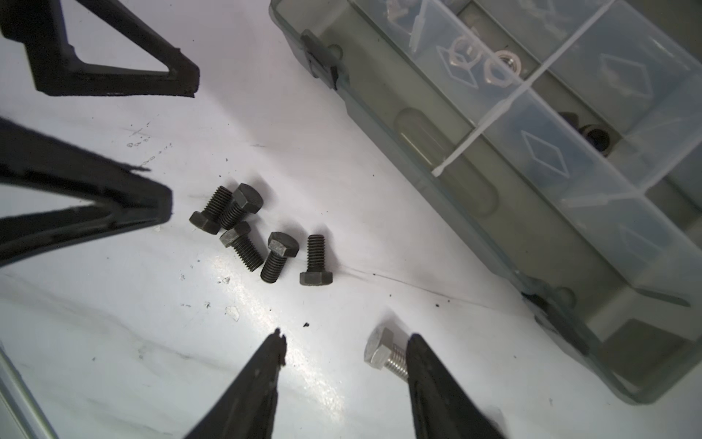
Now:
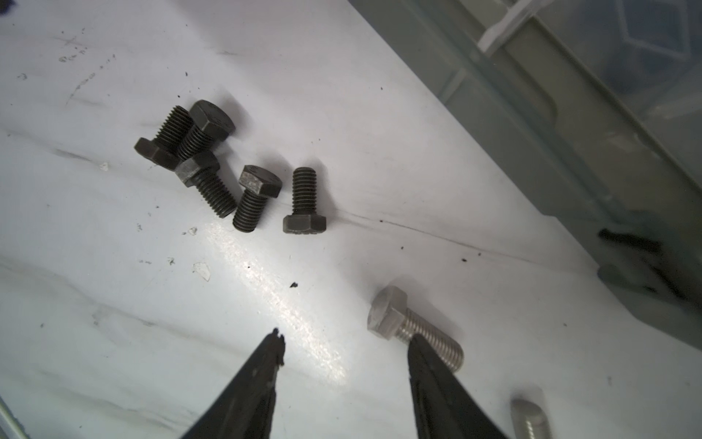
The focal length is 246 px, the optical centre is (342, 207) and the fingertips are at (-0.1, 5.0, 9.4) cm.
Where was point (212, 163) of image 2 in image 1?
[247, 231]
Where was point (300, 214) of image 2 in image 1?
[313, 271]
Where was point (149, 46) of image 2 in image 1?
[198, 138]
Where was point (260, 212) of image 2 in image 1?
[281, 268]
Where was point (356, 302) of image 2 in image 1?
[355, 339]
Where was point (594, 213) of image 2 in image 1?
[513, 280]
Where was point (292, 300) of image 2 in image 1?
[304, 337]
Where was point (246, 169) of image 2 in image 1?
[273, 236]
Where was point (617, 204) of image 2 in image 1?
[523, 276]
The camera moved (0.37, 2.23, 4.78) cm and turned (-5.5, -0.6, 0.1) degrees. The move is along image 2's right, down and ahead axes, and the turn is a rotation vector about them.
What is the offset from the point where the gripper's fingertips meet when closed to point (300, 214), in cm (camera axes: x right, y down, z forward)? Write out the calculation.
Same point in image 1: (313, 271)
Lens distortion: small, but non-square pixels can throw off triangulation
Depth by eye ≈ 13.3 cm
Right of the camera = (x - centre x) × depth / focal length = (300 - 342) × 13.3 / 246 = -2.3 cm
Down from the camera = (y - centre y) × depth / focal length = (214 - 207) × 13.3 / 246 = 0.4 cm
Offset = (right, down, depth) - fingertips = (-2.3, 0.4, 13.3) - (-0.1, 5.0, 9.4) = (-2.2, -4.6, 3.9) cm
Would the fingertips close on that exact spot? no
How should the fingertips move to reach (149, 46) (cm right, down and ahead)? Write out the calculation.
Same point in image 1: (198, 138)
Lens distortion: small
Without the rotation = (198, 138) rotated by (5.5, 0.6, -0.1) degrees = (197, 113)
Shift in y = 113 - 46 = 67 px
Pixels from centre = 113 - 207 = -94 px
Depth = (focal length × move down - pixels from centre × move ahead) / shift = (246 × 2.23 - (-94) × 4.78) / 67 = (548.58 - (-449.32)) / 67 = 997.9 / 67 = 14.9 cm
Right of the camera ≈ -11.7 cm
Down from the camera ≈ -9.1 cm
Offset = (right, down, depth) - fingertips = (-11.7, -9.1, 14.9) - (-0.1, 5.0, 9.4) = (-11.6, -14.1, 5.5) cm
Would the fingertips close on that exact spot? no
